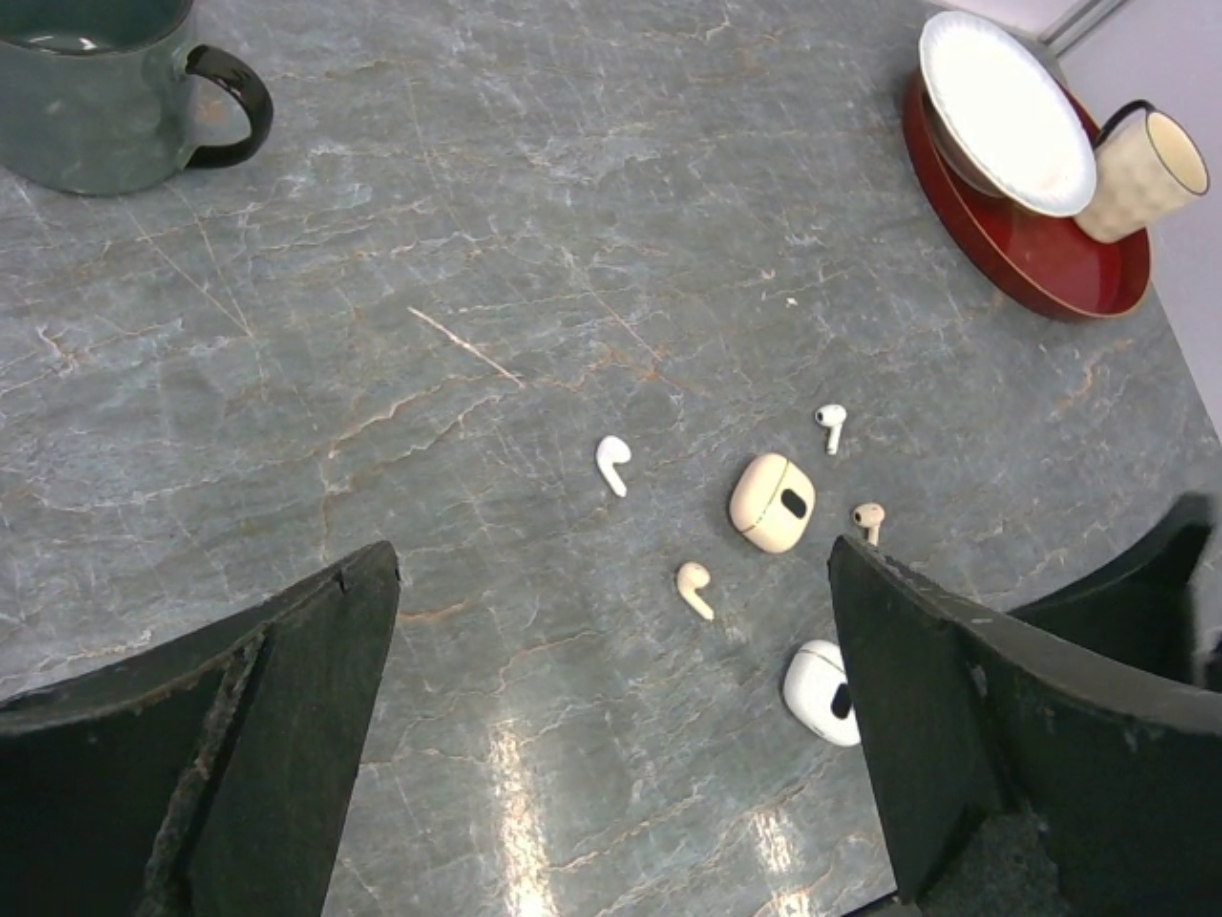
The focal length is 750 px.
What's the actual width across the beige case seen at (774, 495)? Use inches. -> 1.8 in
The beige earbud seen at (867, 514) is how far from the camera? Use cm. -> 45.5 cm
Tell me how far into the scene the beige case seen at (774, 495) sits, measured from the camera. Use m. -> 0.409 m
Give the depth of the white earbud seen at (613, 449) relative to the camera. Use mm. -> 391 mm
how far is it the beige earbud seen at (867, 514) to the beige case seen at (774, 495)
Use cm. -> 8.2 cm
